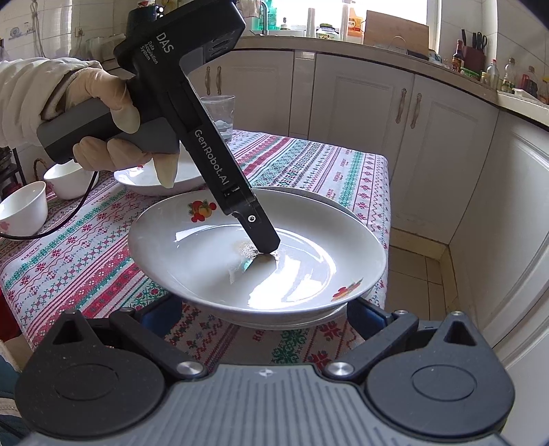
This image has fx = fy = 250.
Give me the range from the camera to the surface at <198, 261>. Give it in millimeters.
163
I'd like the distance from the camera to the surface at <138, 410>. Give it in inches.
1.5
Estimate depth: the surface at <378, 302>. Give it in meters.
0.205
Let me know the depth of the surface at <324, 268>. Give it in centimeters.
16.2
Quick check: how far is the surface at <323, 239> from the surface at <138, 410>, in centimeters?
16.1
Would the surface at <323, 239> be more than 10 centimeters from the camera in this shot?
Yep.
